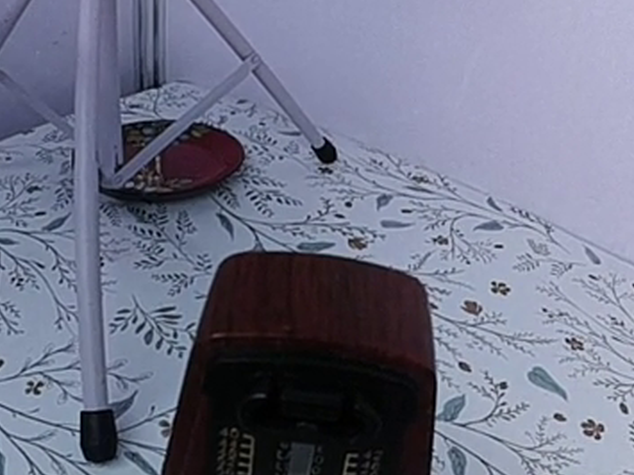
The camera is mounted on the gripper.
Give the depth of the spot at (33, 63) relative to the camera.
65.0 cm
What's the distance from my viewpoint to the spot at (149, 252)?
44.2 cm
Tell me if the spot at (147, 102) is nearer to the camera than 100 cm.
Yep
